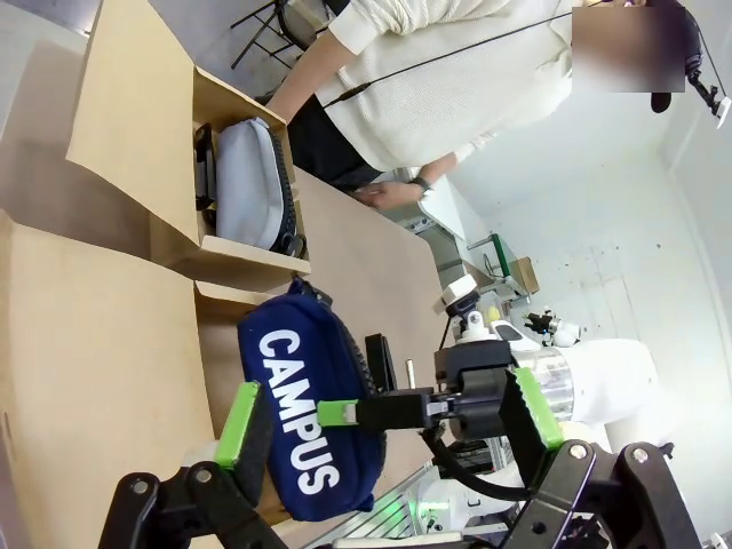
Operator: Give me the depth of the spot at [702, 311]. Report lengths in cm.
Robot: 246.9 centimetres
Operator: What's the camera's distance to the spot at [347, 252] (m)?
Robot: 0.809 metres
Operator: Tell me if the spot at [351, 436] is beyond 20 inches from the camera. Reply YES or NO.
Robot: NO
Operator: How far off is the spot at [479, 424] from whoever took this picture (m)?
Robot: 0.342 metres
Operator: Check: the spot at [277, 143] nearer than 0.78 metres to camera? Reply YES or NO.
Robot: YES
